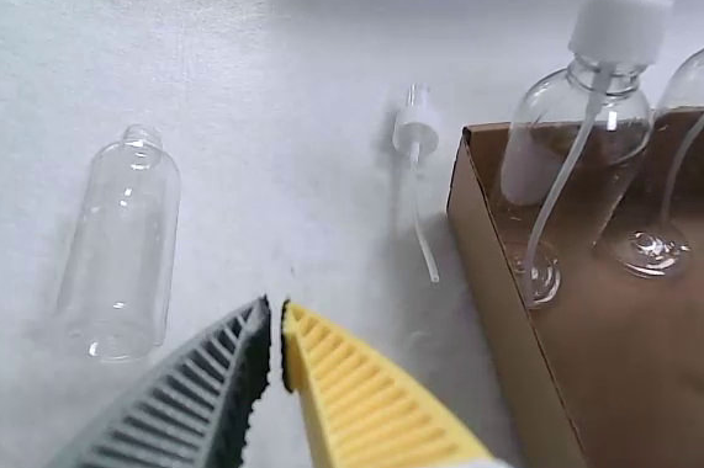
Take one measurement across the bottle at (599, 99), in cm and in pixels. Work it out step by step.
Real size ≈ 3.2 cm
Edges: (551, 75), (650, 125)
Size in the image = sqrt((650 - 551)^2 + (125 - 75)^2) = 111 px
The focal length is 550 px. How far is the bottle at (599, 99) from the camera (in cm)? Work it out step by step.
Distance = focal length * real size / size in the image = 550 * 3.2 / 111 = 15.9 cm
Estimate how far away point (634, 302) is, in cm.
22.9
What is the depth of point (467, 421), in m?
0.199
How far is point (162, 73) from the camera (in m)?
0.352
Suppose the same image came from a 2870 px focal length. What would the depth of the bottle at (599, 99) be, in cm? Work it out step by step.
Distance = focal length * real size / size in the image = 2870 * 3.2 / 111 = 82.7 cm
